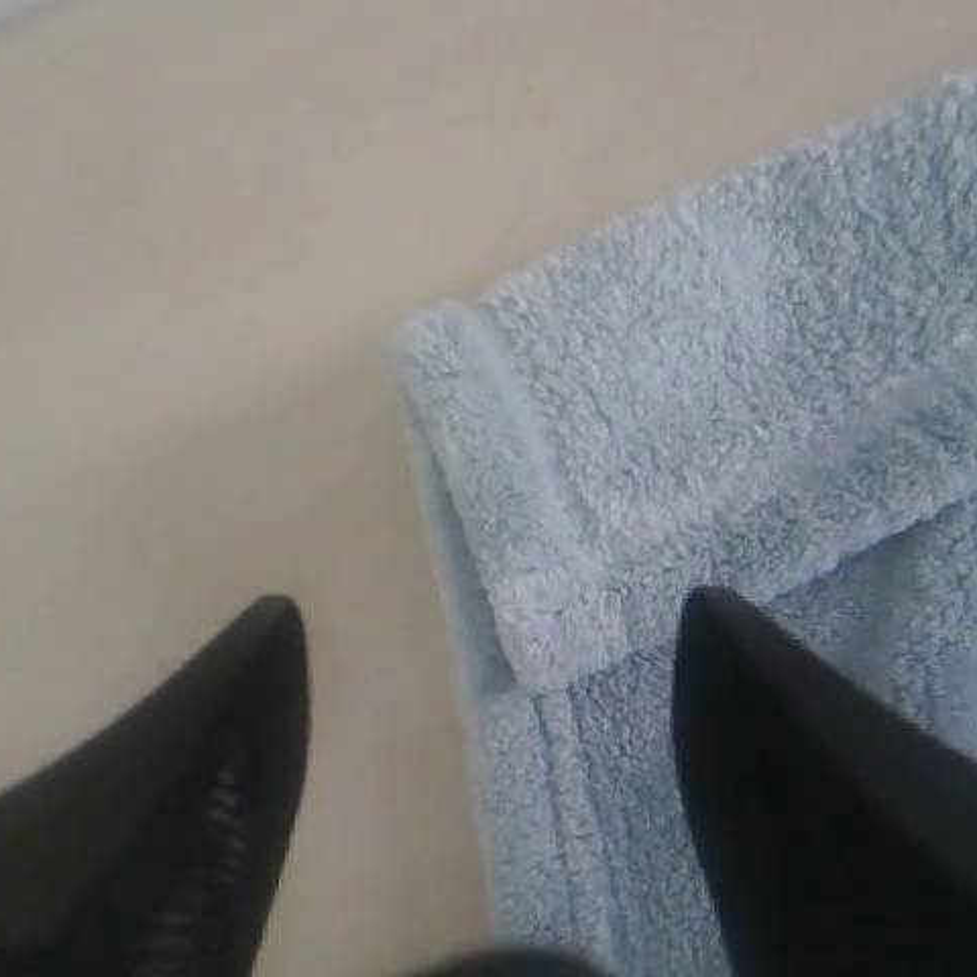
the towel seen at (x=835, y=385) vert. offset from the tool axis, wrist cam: Up 0.015 m.
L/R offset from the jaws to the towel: Right 0.063 m.
